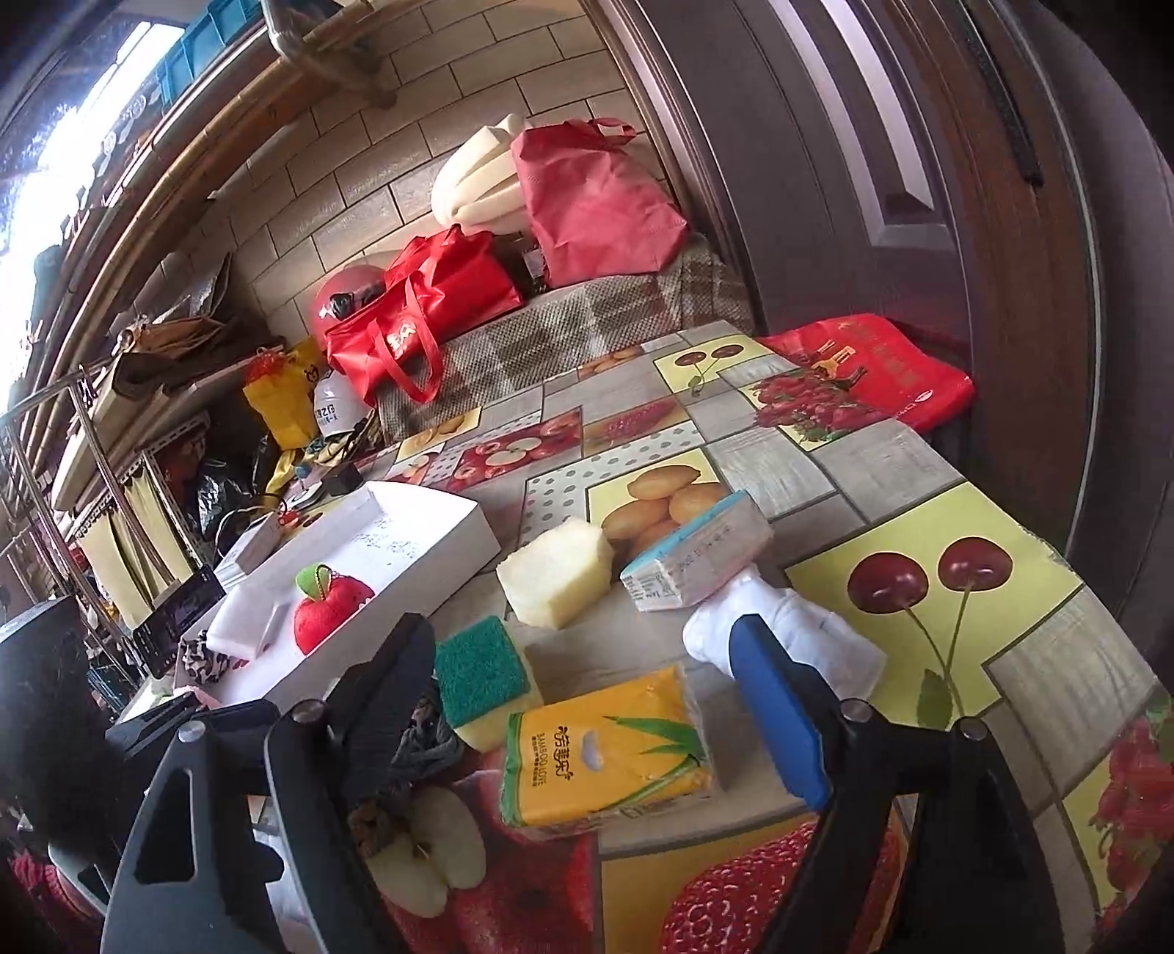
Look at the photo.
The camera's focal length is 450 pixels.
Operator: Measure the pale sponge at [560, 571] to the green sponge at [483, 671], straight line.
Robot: About 7.5 cm.
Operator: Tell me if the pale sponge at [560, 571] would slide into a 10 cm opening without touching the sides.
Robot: Yes.
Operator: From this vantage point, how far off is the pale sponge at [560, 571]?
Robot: About 24.7 cm.
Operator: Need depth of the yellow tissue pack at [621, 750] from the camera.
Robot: About 13.2 cm.
